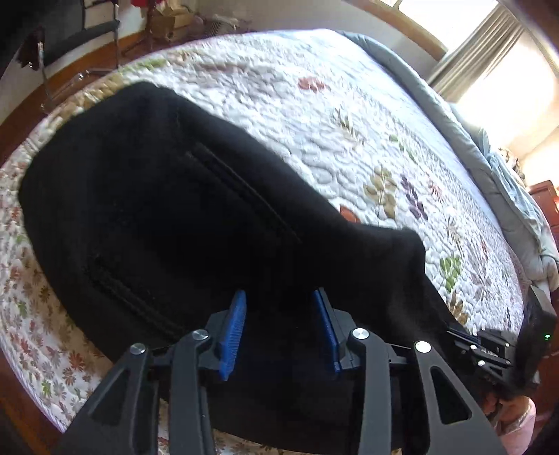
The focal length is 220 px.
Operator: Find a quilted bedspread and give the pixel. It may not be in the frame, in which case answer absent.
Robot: (332, 116)
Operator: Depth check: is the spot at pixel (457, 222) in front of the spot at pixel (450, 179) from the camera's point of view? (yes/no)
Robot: Yes
